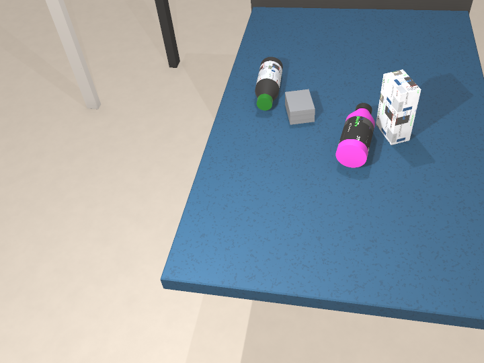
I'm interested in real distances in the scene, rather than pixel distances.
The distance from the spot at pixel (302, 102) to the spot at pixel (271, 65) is 119 millimetres.
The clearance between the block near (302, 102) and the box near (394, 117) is 113 millimetres.
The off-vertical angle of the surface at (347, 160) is 0°.
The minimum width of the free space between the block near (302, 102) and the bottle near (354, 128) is 61 millimetres.
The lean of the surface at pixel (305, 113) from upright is 1°.
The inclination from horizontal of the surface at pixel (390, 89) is 90°.
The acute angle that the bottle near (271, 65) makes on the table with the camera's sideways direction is 81°.
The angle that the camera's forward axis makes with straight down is 43°.
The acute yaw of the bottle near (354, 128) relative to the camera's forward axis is 24°.
